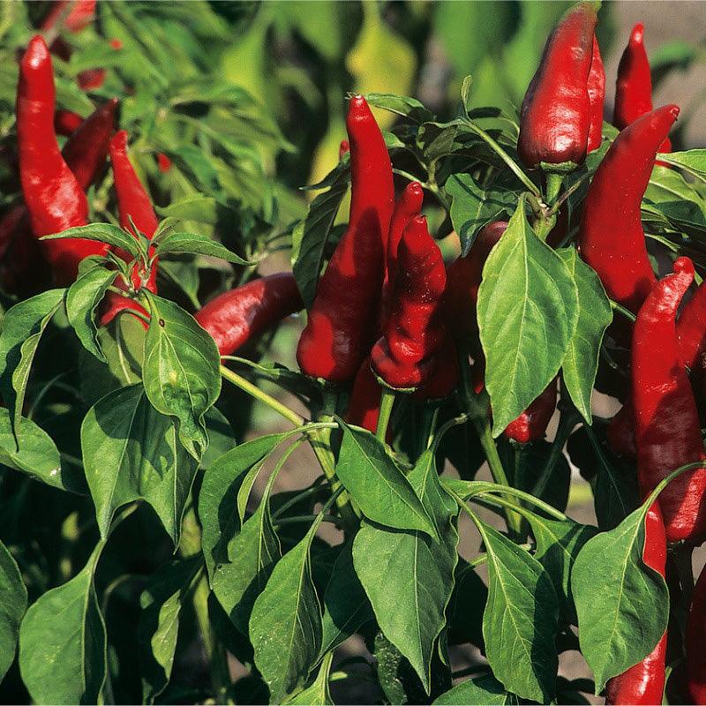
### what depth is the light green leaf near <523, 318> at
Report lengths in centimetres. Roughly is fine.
57

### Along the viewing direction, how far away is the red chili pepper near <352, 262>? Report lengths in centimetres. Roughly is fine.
65

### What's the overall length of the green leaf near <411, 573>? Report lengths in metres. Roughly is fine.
0.09

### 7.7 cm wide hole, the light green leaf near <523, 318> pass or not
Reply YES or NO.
YES

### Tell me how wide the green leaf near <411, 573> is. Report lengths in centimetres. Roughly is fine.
4

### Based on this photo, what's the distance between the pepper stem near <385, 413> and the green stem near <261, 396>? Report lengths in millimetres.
52

